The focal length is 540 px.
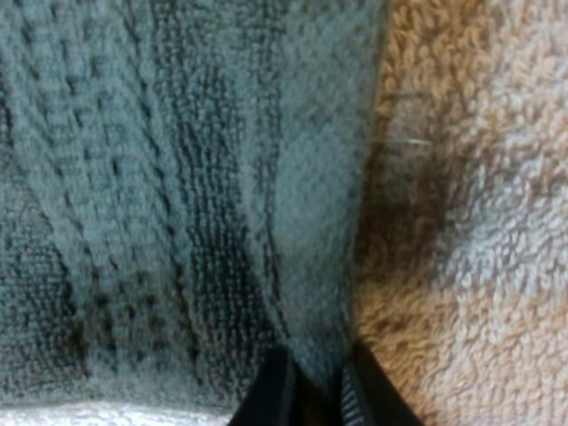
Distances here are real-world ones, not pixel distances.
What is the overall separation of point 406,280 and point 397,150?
27 mm

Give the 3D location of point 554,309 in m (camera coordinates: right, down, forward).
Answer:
(0.054, 0.018, 0.112)

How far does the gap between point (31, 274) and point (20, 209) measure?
1.5 centimetres

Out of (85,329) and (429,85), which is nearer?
(429,85)

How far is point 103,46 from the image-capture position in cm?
10.5

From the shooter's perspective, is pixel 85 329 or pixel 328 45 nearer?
pixel 328 45

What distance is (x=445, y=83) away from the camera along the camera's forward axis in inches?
3.80

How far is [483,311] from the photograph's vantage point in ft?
0.376

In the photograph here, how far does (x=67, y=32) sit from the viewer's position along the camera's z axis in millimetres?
105

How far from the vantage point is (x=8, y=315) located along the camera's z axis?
127mm

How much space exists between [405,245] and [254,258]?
3.3 centimetres

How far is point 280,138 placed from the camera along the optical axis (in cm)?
11.0

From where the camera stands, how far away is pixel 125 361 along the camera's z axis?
0.131m

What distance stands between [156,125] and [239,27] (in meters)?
0.025

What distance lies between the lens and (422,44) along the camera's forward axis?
0.310 ft

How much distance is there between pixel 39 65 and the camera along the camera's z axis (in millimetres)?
108

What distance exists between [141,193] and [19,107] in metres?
0.030

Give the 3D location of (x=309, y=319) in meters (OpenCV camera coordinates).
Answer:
(0.004, 0.021, 0.117)

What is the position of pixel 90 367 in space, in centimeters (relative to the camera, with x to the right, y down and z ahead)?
(-4.8, 3.5, 13.2)

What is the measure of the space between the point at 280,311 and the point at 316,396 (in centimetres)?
2.0
